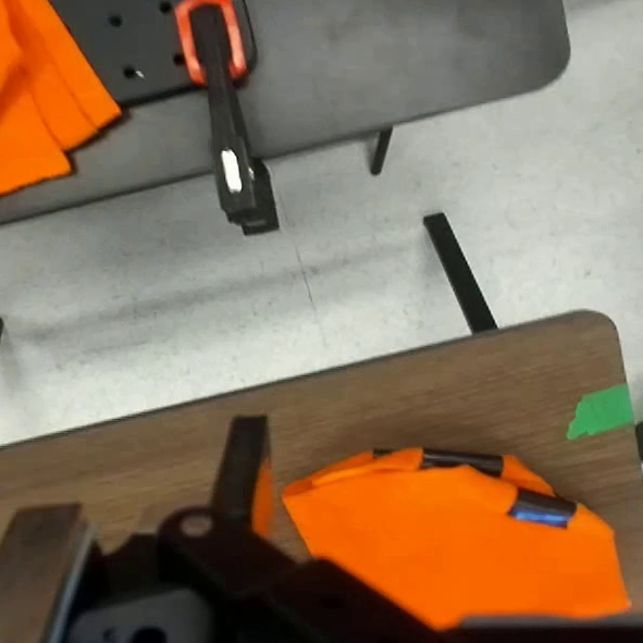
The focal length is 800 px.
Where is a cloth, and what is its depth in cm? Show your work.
Position in the image: (456, 531)
Edge pixels: (306, 547), (609, 524)
Apparent span = √((609 − 306)² + (547 − 524)²) = 304 px
Physical span ≈ 18.4 cm
Depth = focal length × physical span / apparent span = 800 × 18.4 / 304 = 48.4 cm
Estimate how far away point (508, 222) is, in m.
1.203
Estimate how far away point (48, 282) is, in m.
1.204
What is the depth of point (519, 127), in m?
1.180
